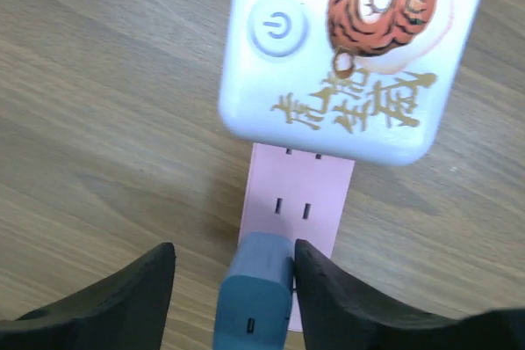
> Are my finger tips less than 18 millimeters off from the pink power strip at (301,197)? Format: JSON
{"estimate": false}
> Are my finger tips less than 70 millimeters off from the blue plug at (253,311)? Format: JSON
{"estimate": true}
